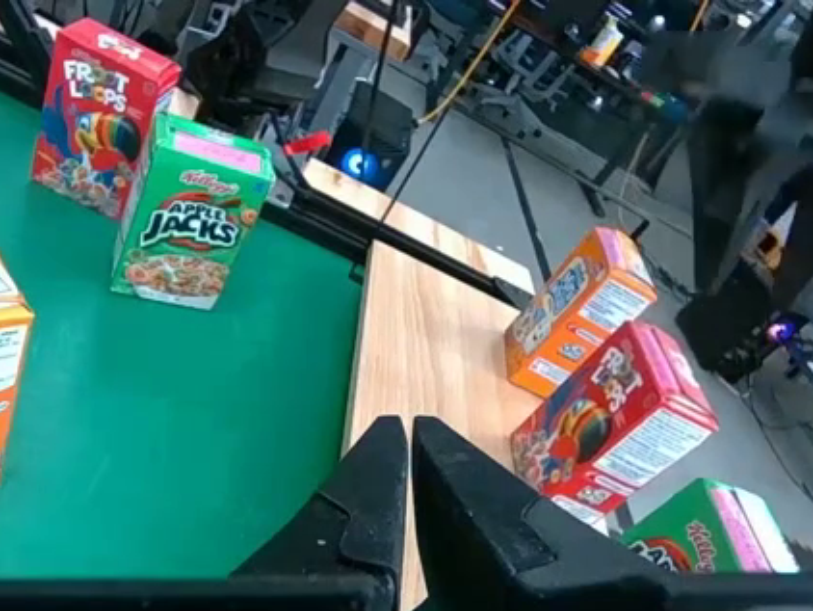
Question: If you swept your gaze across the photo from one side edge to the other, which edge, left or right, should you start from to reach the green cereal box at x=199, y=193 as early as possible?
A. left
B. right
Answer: A

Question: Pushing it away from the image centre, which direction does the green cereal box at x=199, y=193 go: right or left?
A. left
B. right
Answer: A

